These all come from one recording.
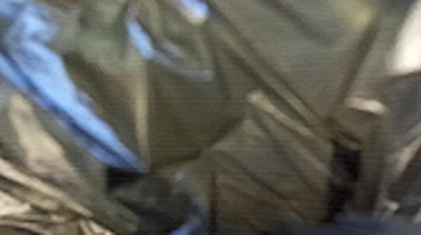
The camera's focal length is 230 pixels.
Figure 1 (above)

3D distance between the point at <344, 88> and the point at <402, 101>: 31 mm
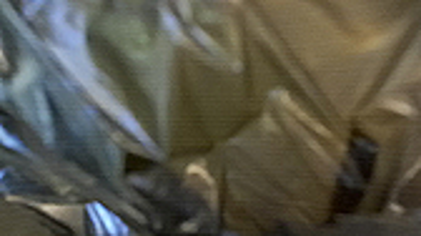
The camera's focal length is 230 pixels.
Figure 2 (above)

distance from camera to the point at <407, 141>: 107 mm
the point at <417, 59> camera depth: 108 mm
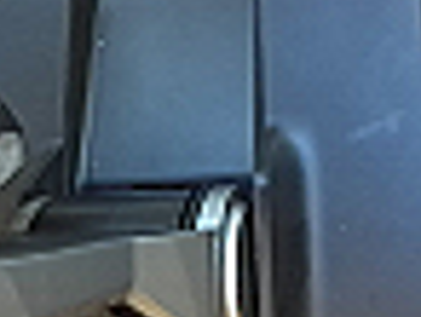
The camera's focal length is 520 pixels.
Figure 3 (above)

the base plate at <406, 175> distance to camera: 389 mm
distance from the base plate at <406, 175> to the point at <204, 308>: 181 mm
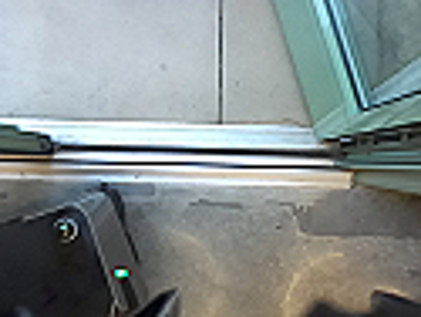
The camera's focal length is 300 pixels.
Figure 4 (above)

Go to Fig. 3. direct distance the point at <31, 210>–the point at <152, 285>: 176 mm
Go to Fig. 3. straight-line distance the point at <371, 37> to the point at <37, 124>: 323 mm
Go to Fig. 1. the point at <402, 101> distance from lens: 133 mm
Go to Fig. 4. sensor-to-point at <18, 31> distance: 1072 mm
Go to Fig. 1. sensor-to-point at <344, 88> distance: 142 mm
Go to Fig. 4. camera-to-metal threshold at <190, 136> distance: 1009 mm
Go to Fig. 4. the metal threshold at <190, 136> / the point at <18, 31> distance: 678 mm
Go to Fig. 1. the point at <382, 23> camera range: 138 mm
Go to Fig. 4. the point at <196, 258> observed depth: 1010 mm
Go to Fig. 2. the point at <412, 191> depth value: 114 mm
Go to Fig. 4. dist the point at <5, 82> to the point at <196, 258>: 862 mm
